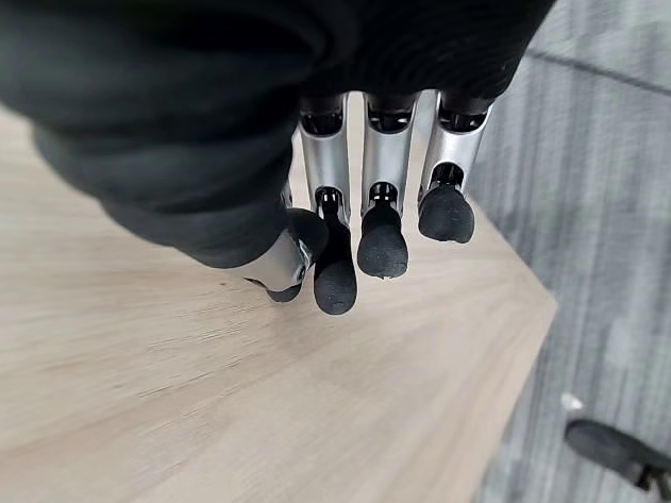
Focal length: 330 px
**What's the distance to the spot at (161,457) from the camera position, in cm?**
11 cm

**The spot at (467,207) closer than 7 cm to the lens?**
No

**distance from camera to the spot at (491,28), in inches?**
3 in

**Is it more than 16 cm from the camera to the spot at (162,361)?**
No

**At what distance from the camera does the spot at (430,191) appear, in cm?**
14 cm

